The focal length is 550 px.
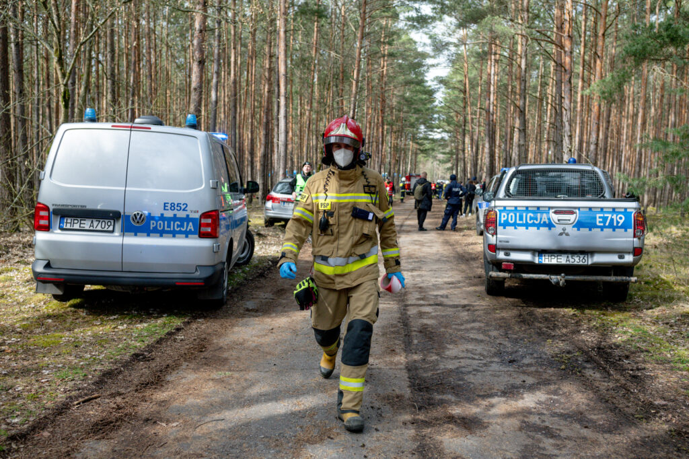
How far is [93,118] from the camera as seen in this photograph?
22.0 feet

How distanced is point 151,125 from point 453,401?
457 centimetres

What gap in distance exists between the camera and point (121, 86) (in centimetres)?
3000

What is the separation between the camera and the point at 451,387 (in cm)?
449

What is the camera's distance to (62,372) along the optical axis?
450cm

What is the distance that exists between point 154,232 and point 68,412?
106 inches

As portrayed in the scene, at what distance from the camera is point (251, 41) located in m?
30.1

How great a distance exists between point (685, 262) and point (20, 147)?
1394cm

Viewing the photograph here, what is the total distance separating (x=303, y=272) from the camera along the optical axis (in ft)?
33.9

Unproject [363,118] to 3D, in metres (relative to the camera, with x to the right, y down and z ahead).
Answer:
(1.54, -9.24, 45.59)

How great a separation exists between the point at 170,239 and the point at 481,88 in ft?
144

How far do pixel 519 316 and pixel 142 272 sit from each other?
4.68 m

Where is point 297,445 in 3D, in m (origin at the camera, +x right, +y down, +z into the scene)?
(-0.30, 1.35, 3.40)

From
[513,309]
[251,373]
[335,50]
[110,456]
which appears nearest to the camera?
[110,456]

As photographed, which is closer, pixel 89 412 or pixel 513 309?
pixel 89 412

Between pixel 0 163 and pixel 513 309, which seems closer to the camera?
pixel 513 309

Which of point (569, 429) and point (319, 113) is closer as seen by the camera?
point (569, 429)

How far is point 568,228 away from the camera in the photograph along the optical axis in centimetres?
720

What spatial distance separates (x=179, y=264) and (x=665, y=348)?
5331 mm

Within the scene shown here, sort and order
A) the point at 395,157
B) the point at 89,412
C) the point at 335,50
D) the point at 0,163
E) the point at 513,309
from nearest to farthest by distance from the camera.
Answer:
the point at 89,412
the point at 513,309
the point at 0,163
the point at 335,50
the point at 395,157

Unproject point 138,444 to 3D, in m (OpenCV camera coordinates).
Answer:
(-1.27, 1.32, 3.37)

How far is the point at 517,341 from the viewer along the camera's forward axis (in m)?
5.93

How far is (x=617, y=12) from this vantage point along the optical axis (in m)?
22.2
